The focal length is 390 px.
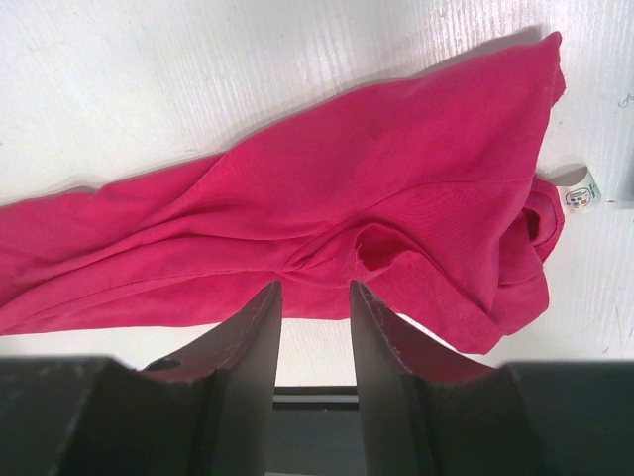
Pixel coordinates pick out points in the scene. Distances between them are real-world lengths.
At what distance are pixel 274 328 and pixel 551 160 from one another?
0.219 m

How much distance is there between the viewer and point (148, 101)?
27.7 centimetres

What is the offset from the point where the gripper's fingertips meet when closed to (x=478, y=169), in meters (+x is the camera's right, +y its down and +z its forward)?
(0.092, -0.059, 0.068)

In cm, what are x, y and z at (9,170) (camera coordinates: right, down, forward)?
(-26.8, -6.3, 33.2)

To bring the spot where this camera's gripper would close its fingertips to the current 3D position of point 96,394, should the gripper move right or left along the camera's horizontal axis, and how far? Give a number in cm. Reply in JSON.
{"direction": "left", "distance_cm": 1.9}

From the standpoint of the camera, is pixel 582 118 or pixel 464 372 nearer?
pixel 464 372

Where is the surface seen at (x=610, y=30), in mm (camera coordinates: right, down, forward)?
(159, -116, 209)

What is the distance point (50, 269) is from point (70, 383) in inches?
15.32

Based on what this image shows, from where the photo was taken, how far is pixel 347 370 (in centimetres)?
39.2

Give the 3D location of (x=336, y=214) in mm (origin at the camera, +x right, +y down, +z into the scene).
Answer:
(12, -19, 260)

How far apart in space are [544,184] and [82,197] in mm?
348

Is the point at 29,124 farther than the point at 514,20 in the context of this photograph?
Yes

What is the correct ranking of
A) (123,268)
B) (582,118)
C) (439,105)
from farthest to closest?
(123,268), (582,118), (439,105)

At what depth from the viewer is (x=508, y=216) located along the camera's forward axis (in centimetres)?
22.5

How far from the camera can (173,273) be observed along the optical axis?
1.065 ft

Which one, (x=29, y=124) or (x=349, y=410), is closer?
(x=29, y=124)

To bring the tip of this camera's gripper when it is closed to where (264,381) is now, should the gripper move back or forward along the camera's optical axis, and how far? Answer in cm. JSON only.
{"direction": "back", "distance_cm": 3.5}

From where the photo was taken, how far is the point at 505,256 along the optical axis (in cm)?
26.3

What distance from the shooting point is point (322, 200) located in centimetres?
25.5

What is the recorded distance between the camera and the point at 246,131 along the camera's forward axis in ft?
0.904

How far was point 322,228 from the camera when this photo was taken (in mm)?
270

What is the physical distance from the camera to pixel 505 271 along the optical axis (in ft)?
0.866

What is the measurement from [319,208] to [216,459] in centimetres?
19.9

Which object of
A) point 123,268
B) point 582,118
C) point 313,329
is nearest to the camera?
point 582,118

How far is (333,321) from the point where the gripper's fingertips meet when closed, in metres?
0.217

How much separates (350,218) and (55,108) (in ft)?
0.789

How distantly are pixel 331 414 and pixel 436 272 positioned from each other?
24.4cm
